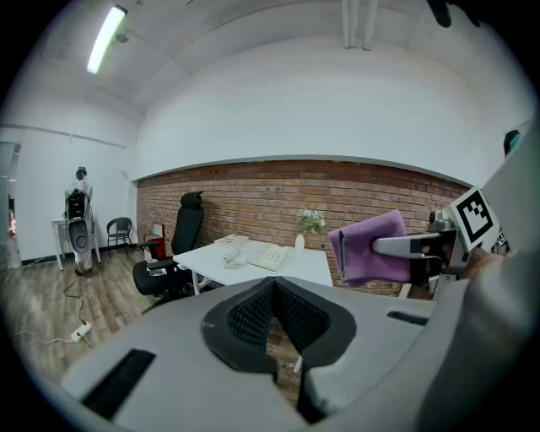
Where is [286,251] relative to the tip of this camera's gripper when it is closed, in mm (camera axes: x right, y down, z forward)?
(81, 158, 607)

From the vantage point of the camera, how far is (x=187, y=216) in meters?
1.106

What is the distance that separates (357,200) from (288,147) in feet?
2.075

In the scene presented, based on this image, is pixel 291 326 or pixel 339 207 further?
pixel 339 207

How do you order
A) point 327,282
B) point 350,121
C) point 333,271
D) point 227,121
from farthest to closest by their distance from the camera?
point 227,121
point 333,271
point 350,121
point 327,282

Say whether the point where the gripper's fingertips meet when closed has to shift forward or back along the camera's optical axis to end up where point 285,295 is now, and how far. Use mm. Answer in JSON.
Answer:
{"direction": "back", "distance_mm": 20}

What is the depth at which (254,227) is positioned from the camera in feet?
3.584

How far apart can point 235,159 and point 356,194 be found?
99.4 centimetres

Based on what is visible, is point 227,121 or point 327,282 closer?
point 327,282

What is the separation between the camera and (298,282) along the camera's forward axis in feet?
0.318

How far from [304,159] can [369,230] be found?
0.907 meters

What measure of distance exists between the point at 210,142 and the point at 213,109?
16.40 inches

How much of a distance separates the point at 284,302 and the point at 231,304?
0.153 feet

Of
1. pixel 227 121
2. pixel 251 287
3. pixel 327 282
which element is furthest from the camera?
pixel 227 121

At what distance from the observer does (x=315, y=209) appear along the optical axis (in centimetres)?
93.4

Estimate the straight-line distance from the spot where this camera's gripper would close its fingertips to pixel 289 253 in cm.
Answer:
78.0

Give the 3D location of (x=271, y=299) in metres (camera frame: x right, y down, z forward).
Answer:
(0.000, 0.071, 0.097)

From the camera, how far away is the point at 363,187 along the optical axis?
81.7cm

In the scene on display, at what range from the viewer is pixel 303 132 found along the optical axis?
0.791 m

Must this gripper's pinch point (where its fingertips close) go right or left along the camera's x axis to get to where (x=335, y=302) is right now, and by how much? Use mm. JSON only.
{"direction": "right", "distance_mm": 31}

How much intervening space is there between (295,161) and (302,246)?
65.9 centimetres

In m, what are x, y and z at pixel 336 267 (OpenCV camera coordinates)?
(0.511, 0.407, 0.896)

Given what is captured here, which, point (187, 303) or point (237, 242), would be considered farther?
point (237, 242)

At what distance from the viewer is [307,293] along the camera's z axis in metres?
0.078

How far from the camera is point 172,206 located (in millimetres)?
1468

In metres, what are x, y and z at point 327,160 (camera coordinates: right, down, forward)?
(0.435, -0.420, 0.887)

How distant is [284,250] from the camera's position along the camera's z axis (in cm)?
72.3
